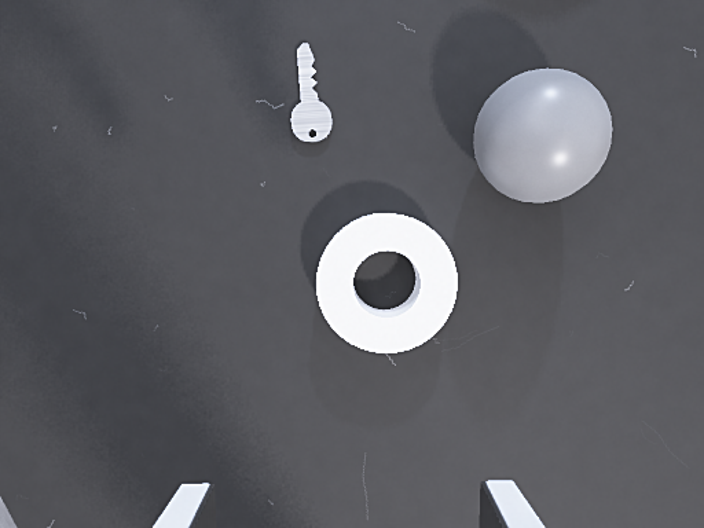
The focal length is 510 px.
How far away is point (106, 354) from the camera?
0.26 m

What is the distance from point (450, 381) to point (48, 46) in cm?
25.9

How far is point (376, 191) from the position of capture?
25.3cm

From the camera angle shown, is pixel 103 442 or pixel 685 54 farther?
pixel 103 442

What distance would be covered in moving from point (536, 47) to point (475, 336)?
14.5 cm

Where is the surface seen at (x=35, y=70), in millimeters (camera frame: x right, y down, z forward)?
(-154, -94, 246)

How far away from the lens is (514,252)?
256mm

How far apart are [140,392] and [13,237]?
0.10 meters

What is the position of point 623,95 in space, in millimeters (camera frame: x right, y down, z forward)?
(133, -82, 248)

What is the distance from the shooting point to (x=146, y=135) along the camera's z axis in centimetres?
25.0

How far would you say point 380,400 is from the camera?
0.27 metres

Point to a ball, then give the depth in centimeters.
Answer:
(542,135), 19.6 centimeters

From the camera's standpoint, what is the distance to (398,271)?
0.844ft

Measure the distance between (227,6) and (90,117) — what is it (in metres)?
0.09

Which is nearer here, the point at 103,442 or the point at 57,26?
the point at 57,26

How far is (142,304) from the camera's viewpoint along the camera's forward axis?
25.9 cm

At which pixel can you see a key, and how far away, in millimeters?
(310, 103), 245 millimeters

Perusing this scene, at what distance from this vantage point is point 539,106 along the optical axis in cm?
19.6
